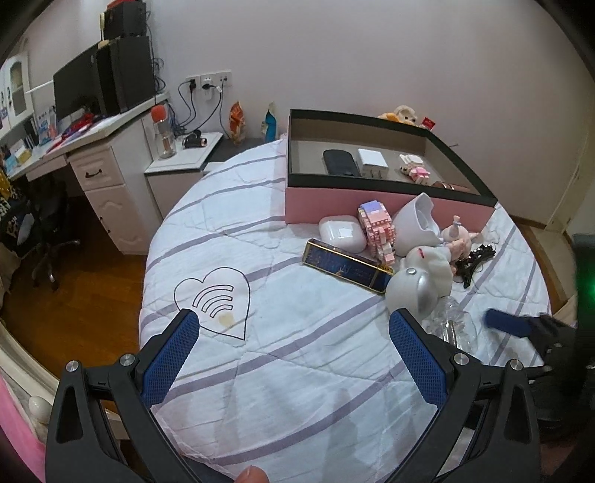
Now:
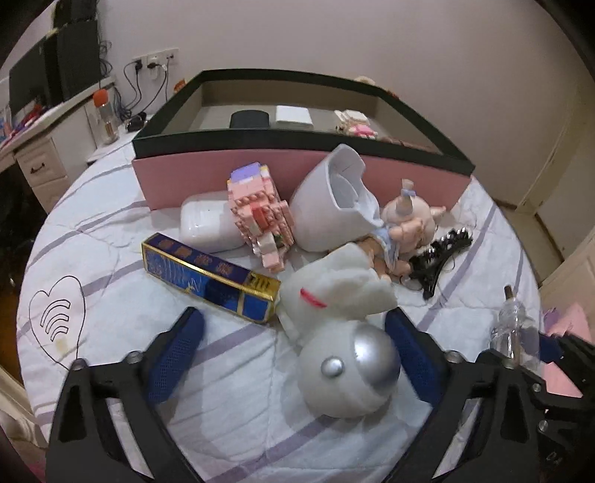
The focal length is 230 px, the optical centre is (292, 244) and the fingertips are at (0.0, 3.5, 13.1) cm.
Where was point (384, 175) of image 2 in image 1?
[441, 209]
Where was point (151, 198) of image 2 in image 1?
[291, 215]
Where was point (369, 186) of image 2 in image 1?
[434, 217]
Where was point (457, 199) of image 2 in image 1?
[485, 223]
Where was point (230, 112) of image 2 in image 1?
[321, 149]
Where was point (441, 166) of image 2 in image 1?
[476, 202]
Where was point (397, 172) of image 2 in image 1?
[448, 207]
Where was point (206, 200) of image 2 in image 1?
[339, 220]
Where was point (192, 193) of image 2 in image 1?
[326, 214]
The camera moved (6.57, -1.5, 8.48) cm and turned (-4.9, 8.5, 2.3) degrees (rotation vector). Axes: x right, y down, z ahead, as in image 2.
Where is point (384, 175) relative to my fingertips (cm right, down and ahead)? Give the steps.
Same point in image 1: (441, 209)
Lens distortion: too large to triangulate
Depth by eye ≈ 15.5 cm
Right of the camera ≈ 6.9 cm
Down from the camera ≈ -5.1 cm
From the fingertips = (right, down, depth) − fingertips = (6.9, -5.1, 15.5) − (0.0, 3.5, 13.1) = (6.9, -8.6, 2.4) cm
Between the fingers? no
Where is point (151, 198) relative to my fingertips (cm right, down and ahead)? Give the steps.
Same point in image 1: (291, 215)
Lens distortion: too large to triangulate
Depth by eye ≈ 14.2 cm
Right of the camera ≈ -10.2 cm
Down from the camera ≈ -3.4 cm
From the fingertips = (right, down, depth) − fingertips = (-10.2, -3.4, 14.2) − (0.0, 3.5, 13.1) = (-10.2, -6.9, 1.1) cm
Between the fingers? no
